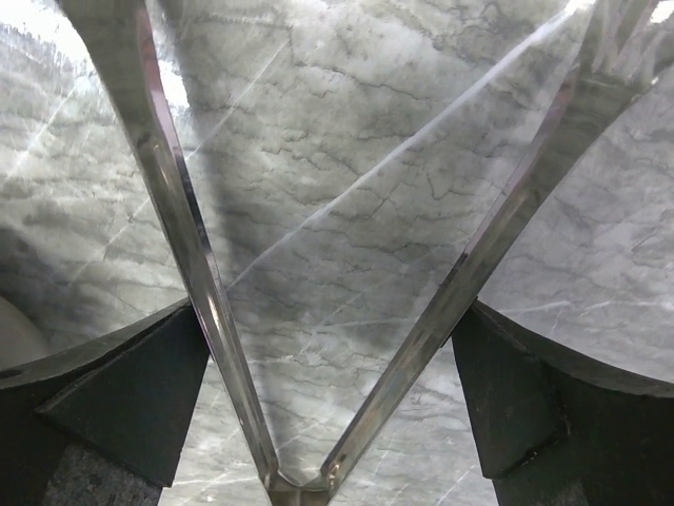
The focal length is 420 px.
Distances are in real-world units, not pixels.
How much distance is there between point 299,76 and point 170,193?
51 millimetres

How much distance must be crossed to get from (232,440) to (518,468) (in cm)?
14.7

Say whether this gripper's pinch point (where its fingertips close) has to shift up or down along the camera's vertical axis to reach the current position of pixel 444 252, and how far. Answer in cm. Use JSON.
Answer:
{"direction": "up", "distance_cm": 1.8}

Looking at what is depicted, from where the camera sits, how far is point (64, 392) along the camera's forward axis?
0.072 meters

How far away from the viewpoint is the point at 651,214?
0.130 m

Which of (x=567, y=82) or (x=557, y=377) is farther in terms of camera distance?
(x=567, y=82)

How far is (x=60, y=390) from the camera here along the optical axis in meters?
0.071

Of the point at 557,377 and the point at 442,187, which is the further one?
the point at 442,187

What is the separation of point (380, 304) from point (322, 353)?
0.111 ft

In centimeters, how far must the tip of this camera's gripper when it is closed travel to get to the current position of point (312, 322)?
1.4

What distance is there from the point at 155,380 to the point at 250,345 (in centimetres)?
6.1

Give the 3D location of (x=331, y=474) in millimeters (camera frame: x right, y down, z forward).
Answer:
(-7, 111, 204)

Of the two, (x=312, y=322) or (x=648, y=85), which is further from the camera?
(x=312, y=322)

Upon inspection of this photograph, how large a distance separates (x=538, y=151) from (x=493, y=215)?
2.3cm

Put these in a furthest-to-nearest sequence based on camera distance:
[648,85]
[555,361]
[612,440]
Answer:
[648,85]
[555,361]
[612,440]

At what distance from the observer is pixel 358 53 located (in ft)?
0.360

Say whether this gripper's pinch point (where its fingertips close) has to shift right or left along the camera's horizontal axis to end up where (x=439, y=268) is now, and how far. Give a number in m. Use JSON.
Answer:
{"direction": "right", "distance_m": 0.038}

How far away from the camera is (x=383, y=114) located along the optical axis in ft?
0.386

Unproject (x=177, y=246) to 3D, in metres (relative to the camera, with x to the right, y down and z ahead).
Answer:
(-0.053, -0.001, 0.130)

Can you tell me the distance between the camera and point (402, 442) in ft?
0.632

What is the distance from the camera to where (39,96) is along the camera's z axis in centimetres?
11.8

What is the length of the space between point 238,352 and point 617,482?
12.7 centimetres

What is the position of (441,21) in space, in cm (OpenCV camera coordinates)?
(2.5, -5.9, 10.5)

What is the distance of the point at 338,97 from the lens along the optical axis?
11.6 cm

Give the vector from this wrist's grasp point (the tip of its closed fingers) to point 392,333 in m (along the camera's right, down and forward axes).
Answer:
(0.023, 0.013, 0.010)

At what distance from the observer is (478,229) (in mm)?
135

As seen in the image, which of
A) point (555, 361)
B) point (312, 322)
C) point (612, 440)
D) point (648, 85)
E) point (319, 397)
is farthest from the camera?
point (319, 397)
